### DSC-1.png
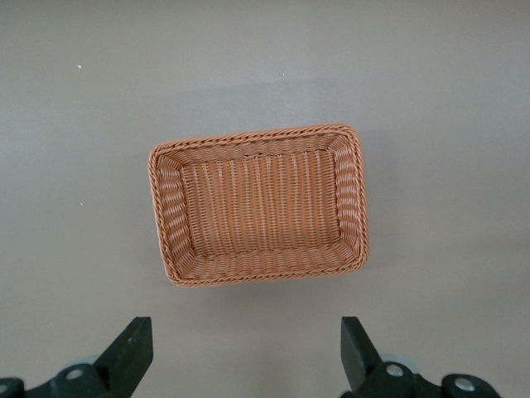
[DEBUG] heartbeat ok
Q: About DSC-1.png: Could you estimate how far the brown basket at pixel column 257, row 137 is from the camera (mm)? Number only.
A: 502
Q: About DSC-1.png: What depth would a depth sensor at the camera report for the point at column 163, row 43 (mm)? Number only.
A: 549
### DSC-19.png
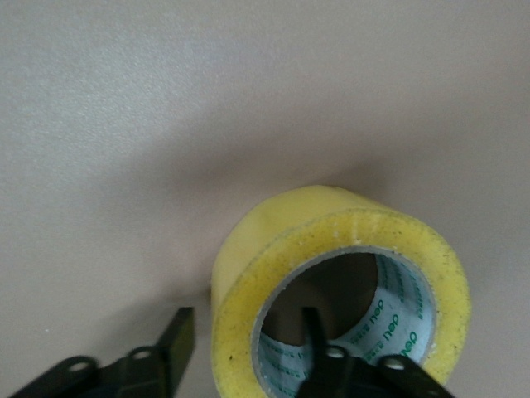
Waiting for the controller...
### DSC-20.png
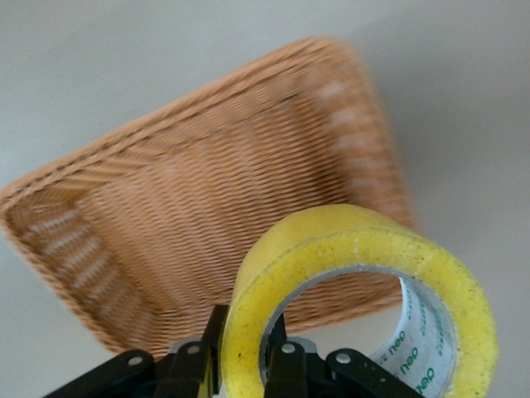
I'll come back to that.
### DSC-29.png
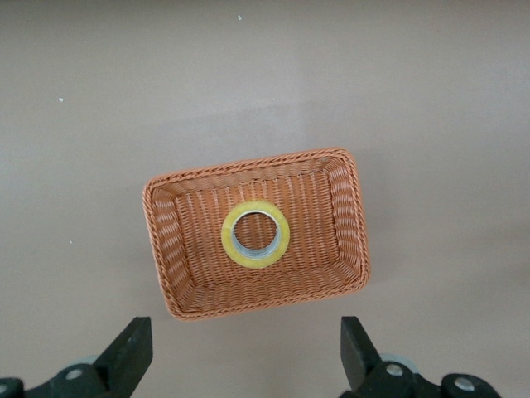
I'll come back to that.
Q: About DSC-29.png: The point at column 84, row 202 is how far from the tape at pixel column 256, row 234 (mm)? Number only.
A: 307
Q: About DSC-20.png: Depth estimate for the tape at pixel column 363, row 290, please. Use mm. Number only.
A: 317
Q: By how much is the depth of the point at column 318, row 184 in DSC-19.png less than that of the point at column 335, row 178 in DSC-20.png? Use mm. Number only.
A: 150
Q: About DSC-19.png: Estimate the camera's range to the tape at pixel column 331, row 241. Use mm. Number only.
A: 118
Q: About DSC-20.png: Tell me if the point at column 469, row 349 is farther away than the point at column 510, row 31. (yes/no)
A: No
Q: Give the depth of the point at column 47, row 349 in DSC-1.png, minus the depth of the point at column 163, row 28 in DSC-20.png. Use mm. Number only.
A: 363
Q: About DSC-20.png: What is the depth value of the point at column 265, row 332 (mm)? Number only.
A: 123
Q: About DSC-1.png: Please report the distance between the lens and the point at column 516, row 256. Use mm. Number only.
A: 590
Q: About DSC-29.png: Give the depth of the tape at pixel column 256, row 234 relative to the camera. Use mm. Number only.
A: 575
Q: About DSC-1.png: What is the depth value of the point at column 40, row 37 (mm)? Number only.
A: 551
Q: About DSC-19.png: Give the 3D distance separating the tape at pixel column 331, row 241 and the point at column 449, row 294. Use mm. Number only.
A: 62
